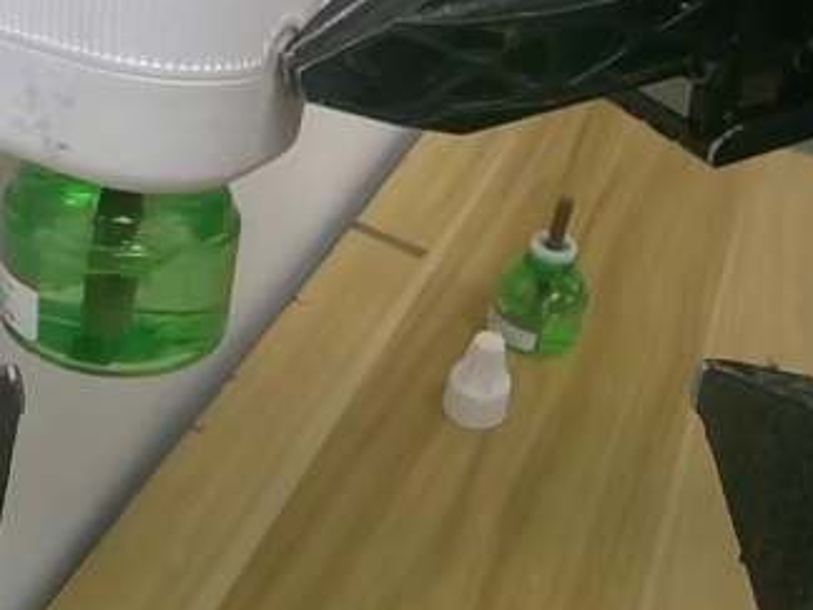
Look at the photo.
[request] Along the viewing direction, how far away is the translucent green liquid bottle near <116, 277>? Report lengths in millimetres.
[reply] Around 168 millimetres.
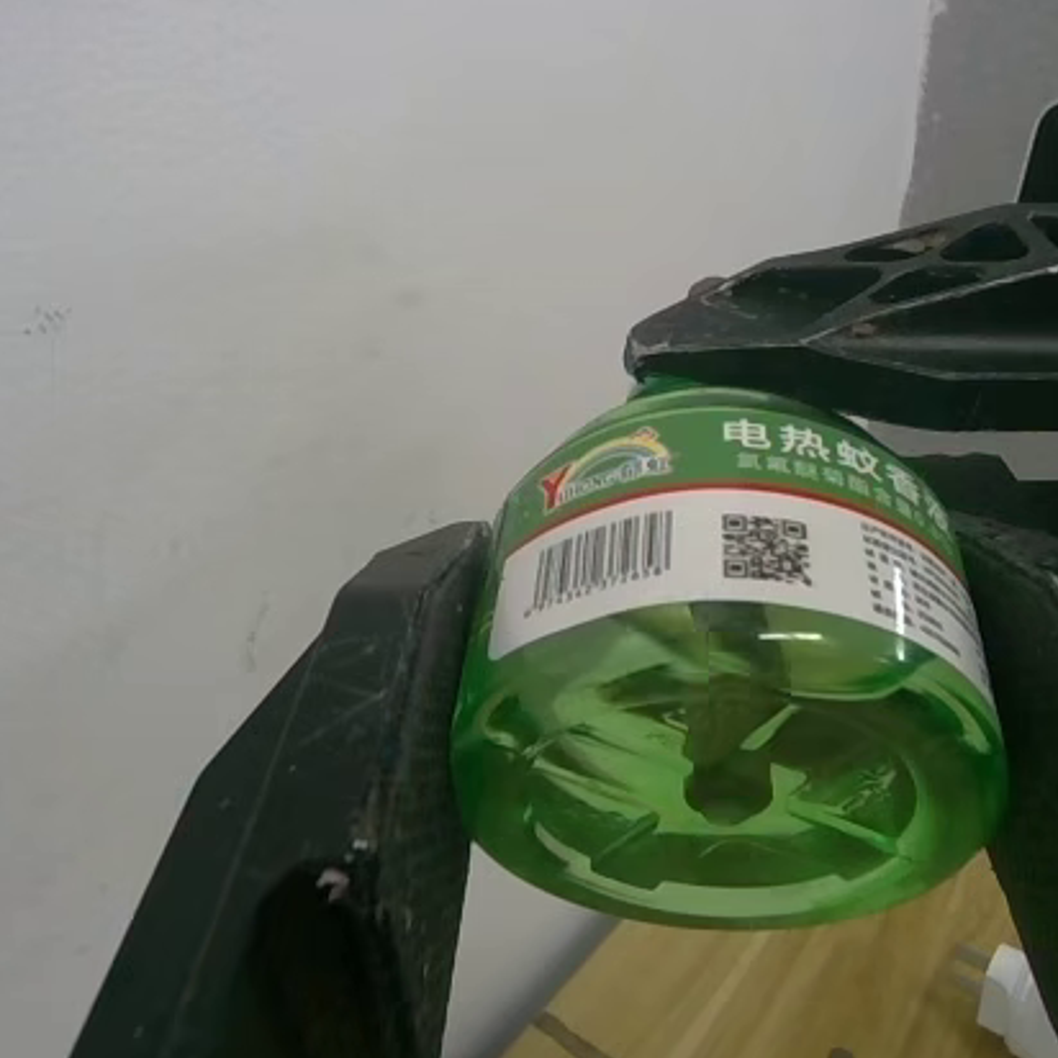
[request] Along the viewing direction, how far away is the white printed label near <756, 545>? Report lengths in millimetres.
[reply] Around 70 millimetres.
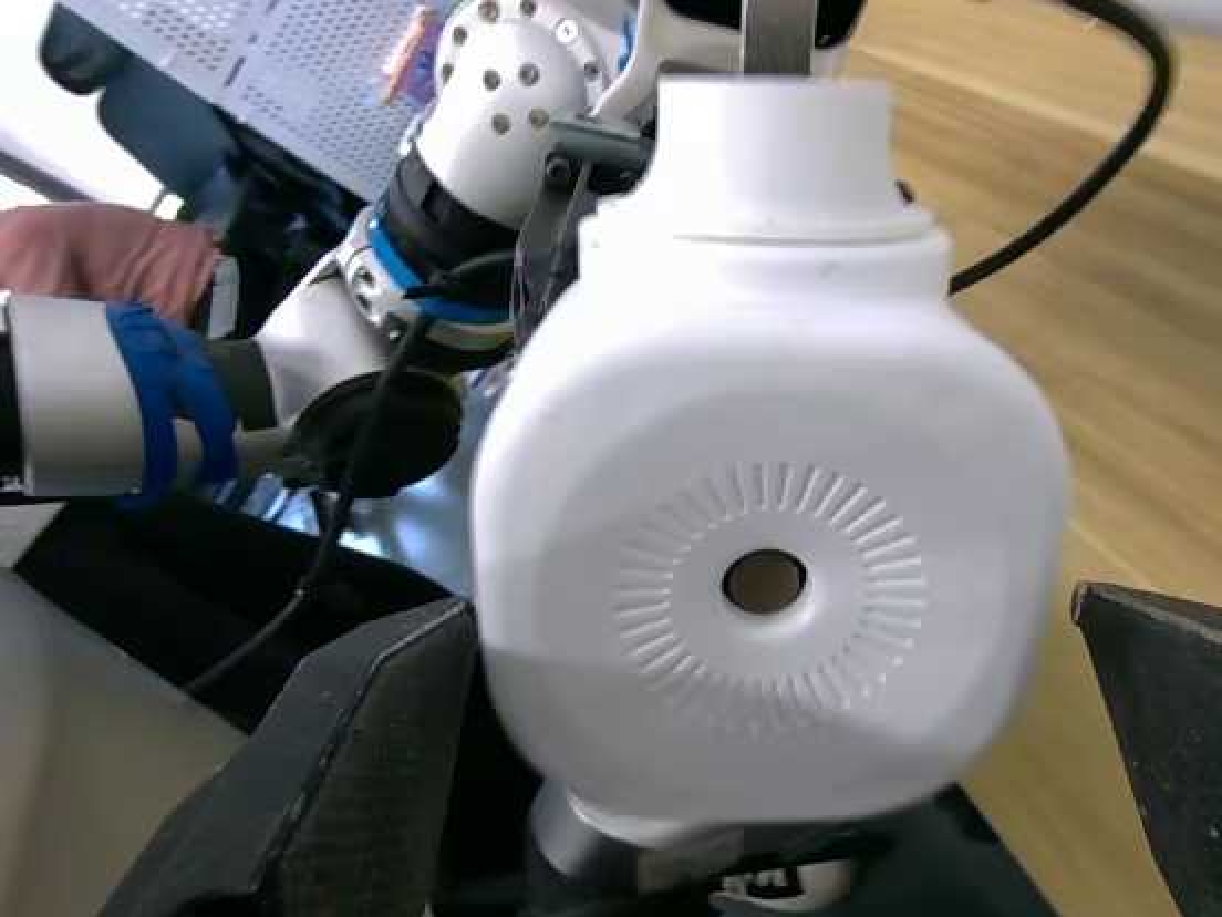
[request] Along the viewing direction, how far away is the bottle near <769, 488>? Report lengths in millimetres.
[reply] Around 83 millimetres.
